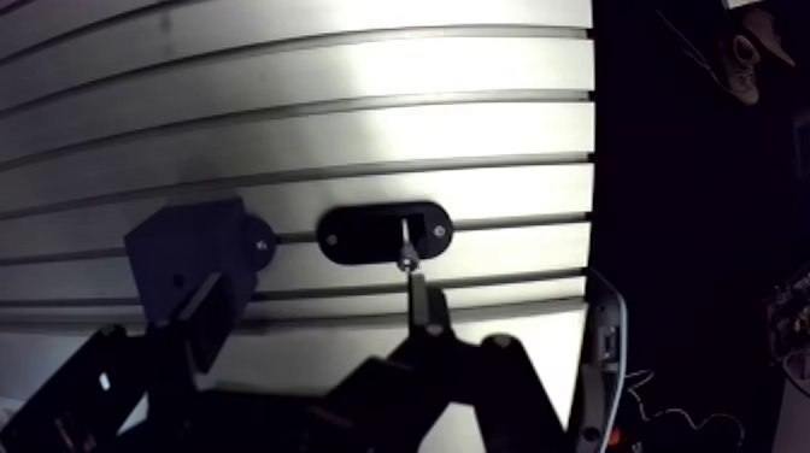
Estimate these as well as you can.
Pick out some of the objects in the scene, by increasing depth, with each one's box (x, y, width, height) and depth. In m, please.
- black oval plate: [317, 201, 136, 64], 0.349 m
- brown shoe: [742, 7, 54, 59], 1.082 m
- brown shoe: [721, 35, 40, 70], 1.090 m

